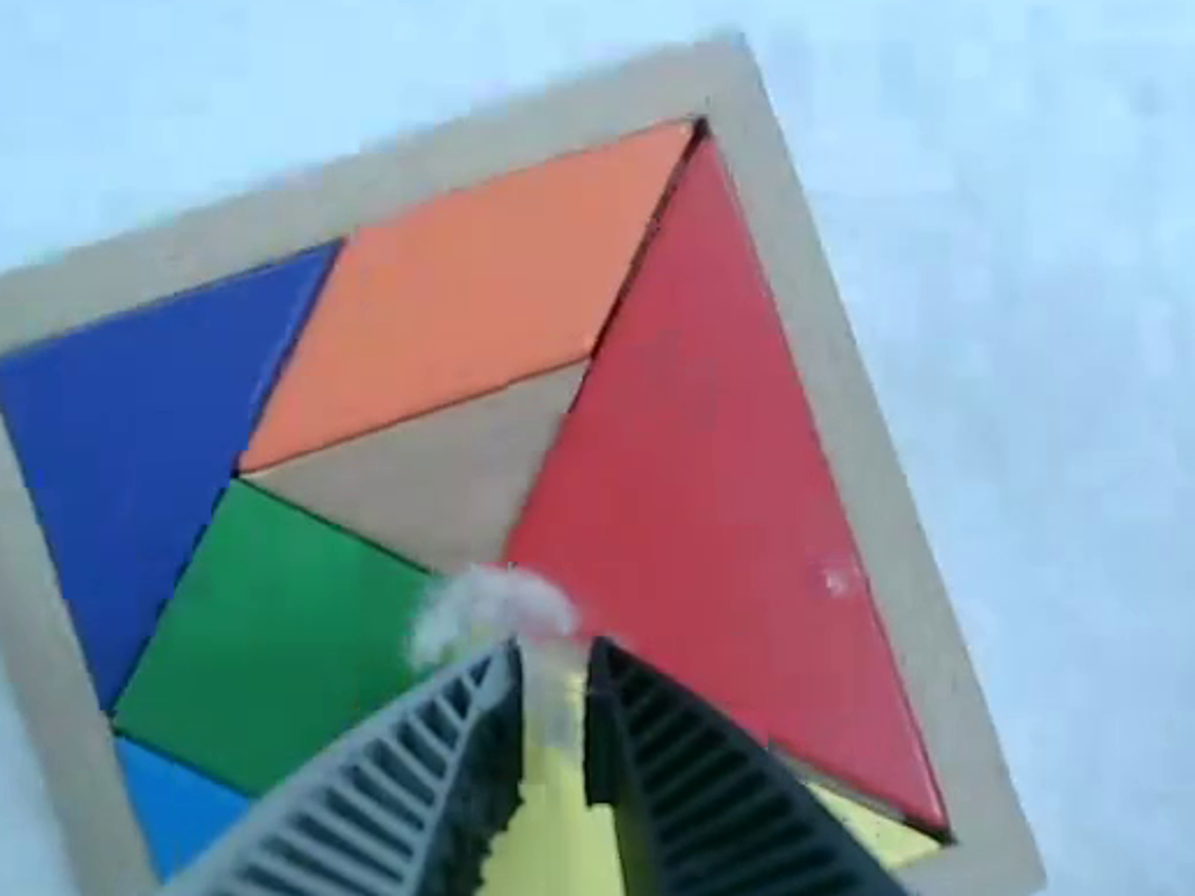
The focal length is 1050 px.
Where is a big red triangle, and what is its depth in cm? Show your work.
Pixel: (708, 514)
Edge pixels: (552, 577), (833, 481)
Size in the image = √((833 − 552)² + (577 − 481)²) = 297 px
Physical size ≈ 3.7 cm
Depth = focal length × physical size / size in the image = 1050 × 3.7 / 297 = 13.1 cm
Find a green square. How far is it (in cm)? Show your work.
Pixel: (268, 639)
Edge pixels: (219, 781), (346, 533)
Size in the image = √((346 − 219)² + (781 − 533)²) = 279 px
Physical size ≈ 3.4 cm
Depth = focal length × physical size / size in the image = 1050 × 3.4 / 279 = 12.8 cm
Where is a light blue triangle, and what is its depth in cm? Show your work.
Pixel: (179, 804)
Edge pixels: (138, 812), (222, 785)
Size in the image = √((222 − 138)² + (812 − 785)²) = 88 px
Physical size ≈ 1.1 cm
Depth = focal length × physical size / size in the image = 1050 × 1.1 / 88 = 13.1 cm
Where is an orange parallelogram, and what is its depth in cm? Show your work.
Pixel: (465, 293)
Edge pixels: (434, 198), (500, 389)
Size in the image = √((500 − 434)² + (389 − 198)²) = 202 px
Physical size ≈ 2.4 cm
Depth = focal length × physical size / size in the image = 1050 × 2.4 / 202 = 12.5 cm
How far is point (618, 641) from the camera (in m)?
0.128
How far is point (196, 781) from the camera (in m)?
0.129
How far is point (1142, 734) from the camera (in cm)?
14.1
